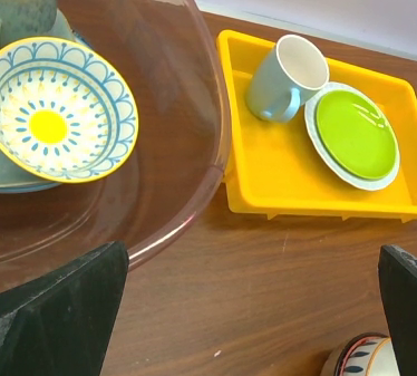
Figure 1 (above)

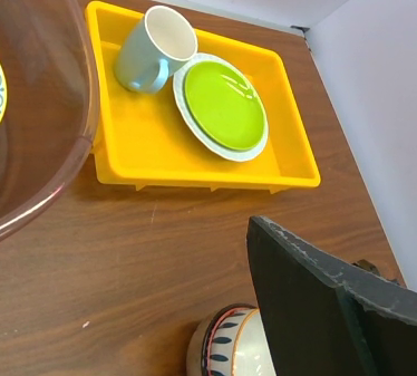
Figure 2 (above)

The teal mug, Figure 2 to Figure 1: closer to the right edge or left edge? right edge
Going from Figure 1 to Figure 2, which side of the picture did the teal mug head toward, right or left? left
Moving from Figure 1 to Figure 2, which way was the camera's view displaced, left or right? right
